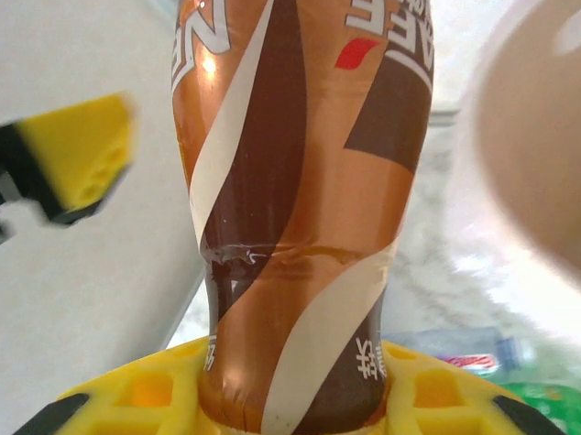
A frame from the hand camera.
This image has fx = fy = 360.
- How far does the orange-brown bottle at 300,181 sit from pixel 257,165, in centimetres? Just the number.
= 0.8
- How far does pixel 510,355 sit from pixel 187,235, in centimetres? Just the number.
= 62.3
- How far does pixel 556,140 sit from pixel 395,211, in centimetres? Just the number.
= 29.9
